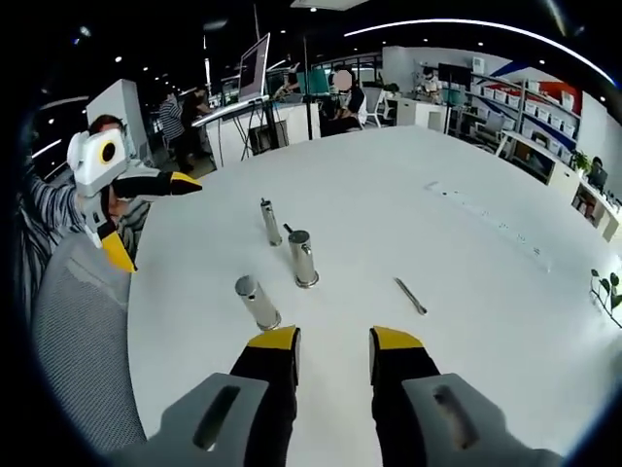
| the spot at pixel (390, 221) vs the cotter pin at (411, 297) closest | the cotter pin at (411, 297) |
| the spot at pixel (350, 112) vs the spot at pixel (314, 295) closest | the spot at pixel (314, 295) |
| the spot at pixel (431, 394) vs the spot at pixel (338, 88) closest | the spot at pixel (431, 394) |
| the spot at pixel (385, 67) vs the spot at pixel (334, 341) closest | the spot at pixel (334, 341) |
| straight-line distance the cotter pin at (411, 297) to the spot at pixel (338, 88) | 233.4cm |
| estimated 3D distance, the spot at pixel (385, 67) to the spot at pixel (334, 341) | 621.8cm |
